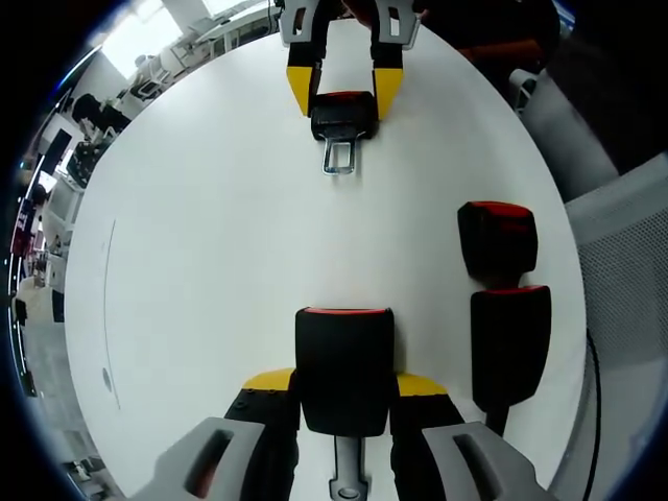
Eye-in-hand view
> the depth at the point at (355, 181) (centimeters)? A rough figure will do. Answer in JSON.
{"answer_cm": 15}
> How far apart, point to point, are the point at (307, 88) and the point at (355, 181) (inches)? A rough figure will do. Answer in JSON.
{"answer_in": 3}
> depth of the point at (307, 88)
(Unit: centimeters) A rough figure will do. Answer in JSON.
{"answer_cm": 13}
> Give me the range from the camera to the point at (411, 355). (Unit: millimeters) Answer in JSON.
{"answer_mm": 123}
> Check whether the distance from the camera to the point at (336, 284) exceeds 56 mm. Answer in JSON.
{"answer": true}
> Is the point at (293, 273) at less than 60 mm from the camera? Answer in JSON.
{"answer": false}
